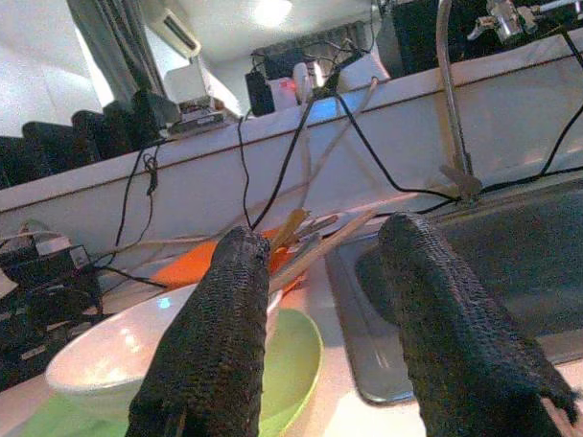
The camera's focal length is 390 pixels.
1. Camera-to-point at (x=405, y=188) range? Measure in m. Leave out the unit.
0.664
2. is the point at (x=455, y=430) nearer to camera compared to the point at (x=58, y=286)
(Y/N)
Y
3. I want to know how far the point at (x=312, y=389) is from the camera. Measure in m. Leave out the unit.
0.243
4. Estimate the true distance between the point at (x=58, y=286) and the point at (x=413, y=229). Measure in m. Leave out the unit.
0.641
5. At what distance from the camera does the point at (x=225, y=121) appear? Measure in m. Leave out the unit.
0.621
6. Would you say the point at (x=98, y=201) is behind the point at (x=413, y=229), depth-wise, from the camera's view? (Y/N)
Y
